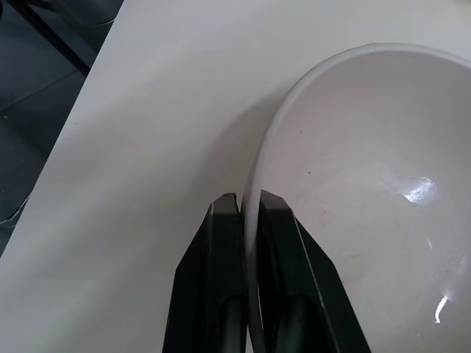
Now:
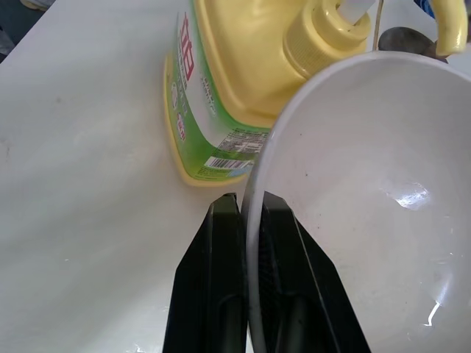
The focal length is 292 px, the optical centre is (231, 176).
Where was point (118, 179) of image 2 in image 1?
out of view
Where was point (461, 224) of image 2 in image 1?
out of view
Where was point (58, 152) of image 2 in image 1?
out of view
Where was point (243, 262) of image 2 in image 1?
on the gripper
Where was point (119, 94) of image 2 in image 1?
out of view
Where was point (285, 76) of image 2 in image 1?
out of view
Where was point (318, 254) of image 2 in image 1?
on the gripper
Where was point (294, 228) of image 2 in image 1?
on the gripper
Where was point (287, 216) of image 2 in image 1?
on the gripper
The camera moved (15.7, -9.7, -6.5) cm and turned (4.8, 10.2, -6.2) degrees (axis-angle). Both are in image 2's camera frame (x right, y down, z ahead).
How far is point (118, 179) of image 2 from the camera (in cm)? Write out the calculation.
Match in image 1: out of view, so can't triangulate
Depth ≈ 25.2 cm
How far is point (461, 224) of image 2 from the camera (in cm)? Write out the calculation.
Match in image 1: out of view, so can't triangulate
Depth ≈ 13.7 cm
